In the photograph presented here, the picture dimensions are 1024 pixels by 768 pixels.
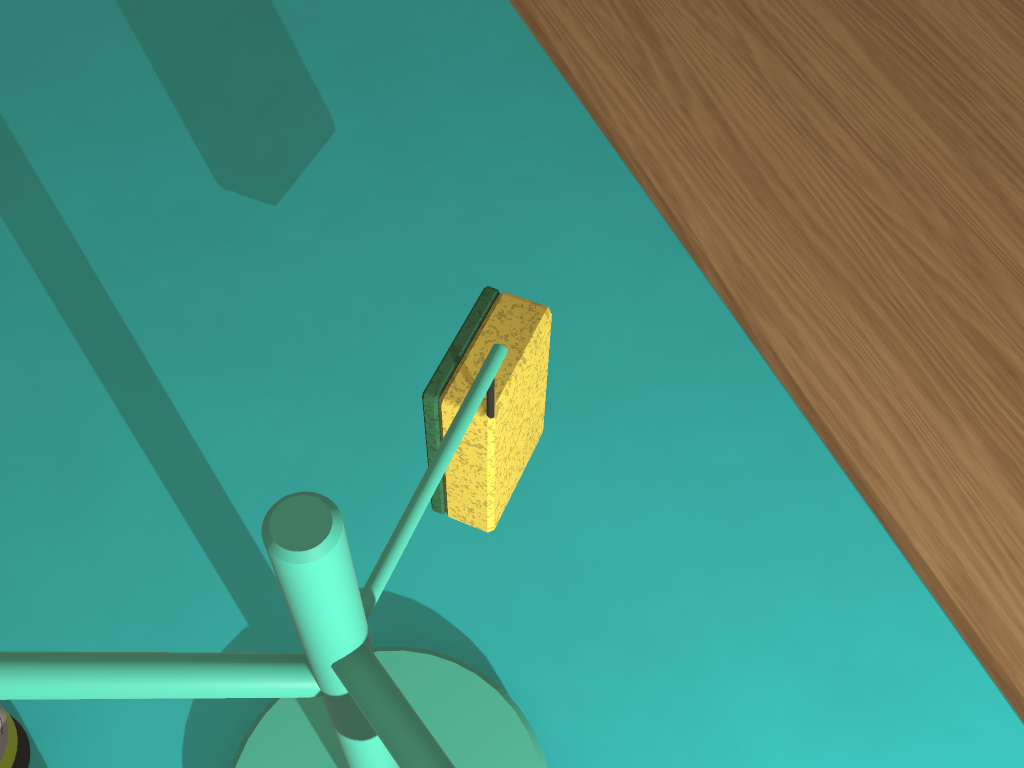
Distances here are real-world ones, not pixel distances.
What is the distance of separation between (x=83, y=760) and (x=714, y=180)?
47.86 inches

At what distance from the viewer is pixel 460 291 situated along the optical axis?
616mm

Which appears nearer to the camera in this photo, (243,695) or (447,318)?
(243,695)

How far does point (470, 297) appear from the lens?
24.15 inches

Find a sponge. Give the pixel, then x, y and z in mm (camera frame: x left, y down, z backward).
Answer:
[516, 406], at (-2, 8, -412)

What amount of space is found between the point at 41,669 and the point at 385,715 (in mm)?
94

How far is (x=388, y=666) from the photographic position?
48.1 centimetres

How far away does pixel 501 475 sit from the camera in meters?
0.430

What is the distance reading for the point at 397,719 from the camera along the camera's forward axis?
0.283 m

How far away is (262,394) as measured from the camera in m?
0.576

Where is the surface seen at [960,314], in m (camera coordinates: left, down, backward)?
(-0.555, -0.086, -1.389)

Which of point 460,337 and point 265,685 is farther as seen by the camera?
point 460,337

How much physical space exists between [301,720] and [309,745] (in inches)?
0.44

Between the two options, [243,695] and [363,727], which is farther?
[363,727]

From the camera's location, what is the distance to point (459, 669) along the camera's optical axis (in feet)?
1.577

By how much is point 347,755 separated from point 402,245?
1.089ft

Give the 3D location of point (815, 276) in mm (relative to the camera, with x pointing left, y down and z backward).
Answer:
(-384, -136, -1420)

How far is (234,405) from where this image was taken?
572 millimetres
